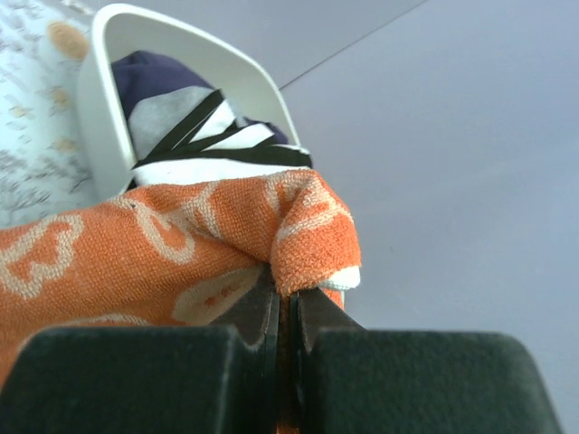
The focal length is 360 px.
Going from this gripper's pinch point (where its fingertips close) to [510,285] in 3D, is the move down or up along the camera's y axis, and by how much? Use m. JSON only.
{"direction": "down", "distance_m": 0.052}

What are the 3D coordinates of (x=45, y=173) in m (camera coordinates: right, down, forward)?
(-0.196, -0.038, 0.282)

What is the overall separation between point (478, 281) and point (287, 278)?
1.239ft

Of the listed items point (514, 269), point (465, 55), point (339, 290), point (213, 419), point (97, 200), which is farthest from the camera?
point (465, 55)

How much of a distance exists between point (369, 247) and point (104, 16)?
379 mm

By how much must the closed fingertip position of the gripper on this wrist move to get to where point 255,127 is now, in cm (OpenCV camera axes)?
(-3.1, -10.8, 18.6)

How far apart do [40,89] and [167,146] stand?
149 mm

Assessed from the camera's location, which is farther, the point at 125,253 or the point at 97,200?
the point at 97,200

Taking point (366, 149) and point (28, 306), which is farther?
point (366, 149)

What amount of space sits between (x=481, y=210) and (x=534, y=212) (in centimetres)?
5.1

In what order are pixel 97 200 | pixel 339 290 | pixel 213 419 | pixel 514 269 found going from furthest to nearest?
1. pixel 514 269
2. pixel 97 200
3. pixel 339 290
4. pixel 213 419

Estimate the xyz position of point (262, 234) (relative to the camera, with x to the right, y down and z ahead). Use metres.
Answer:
(-0.010, 0.005, 0.127)

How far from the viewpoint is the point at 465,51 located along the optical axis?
0.434 meters

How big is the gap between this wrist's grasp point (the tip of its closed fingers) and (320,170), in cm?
39.7

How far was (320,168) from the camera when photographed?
0.532 meters

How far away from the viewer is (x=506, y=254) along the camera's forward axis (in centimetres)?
39.5

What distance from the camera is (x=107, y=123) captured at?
0.264 m

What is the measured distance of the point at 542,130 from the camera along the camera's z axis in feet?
1.265

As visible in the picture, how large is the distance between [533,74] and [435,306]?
28.8 centimetres

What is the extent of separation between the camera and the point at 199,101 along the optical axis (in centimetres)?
27.8

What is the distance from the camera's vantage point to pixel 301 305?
0.093m

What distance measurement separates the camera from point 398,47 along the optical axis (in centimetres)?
48.1

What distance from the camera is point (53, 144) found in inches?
11.61

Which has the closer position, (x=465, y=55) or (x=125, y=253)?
(x=125, y=253)

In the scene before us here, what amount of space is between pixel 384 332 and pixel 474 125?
1.507ft

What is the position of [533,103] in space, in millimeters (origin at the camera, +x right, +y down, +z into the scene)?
(272, -131, 392)

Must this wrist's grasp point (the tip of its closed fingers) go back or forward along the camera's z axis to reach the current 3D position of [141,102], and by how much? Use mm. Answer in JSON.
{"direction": "forward", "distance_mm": 129}
